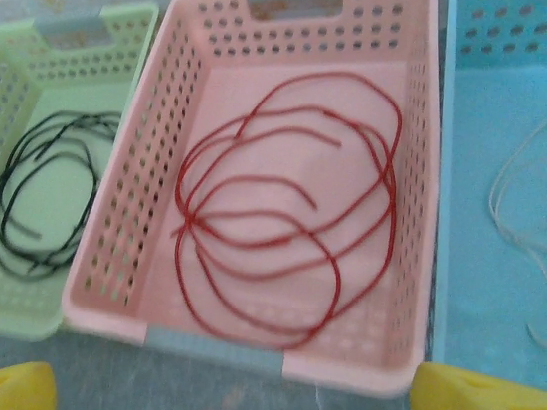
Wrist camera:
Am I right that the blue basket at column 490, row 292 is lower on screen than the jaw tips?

No.

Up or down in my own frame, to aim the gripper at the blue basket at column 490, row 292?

Shift down.

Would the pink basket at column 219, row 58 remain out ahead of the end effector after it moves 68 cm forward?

no

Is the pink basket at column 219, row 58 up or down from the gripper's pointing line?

You'd move up.

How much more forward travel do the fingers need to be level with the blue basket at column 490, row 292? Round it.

Looks like 15 cm.

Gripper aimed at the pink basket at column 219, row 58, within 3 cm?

no

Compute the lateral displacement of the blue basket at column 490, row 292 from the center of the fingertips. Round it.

17 cm right, more or less.

